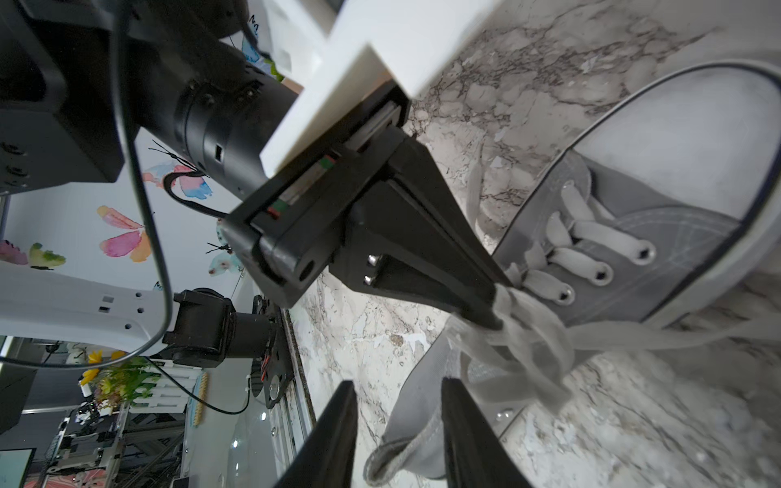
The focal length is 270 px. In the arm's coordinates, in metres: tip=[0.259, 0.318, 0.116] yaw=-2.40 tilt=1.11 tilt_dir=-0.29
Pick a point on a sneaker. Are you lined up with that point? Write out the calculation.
Sneaker: at (659, 219)
Where the gripper would land if lowered straight down: (525, 387)
Offset right in the image ≈ 0.081 m
Offset up in the image ≈ 0.060 m
Image right, in the arm's axes = (cos(yaw), sin(yaw)) = (cos(-2.40), sin(-2.40)) = (-0.737, -0.675)
Image up, in the arm's axes = (-sin(yaw), cos(yaw)) = (0.675, -0.737)
Move = offset right * image right + offset up * image up = 0.081 * (-0.737, -0.675) + 0.060 * (0.675, -0.737) = (-0.019, -0.099) m
Target = tip + move = (0.259, 0.318) + (-0.019, -0.099) = (0.240, 0.219) m
Distance to move = sqrt((-0.019)^2 + (-0.099)^2) = 0.101 m
Lined up (within 0.02 m)? 0.101 >= 0.02, so no
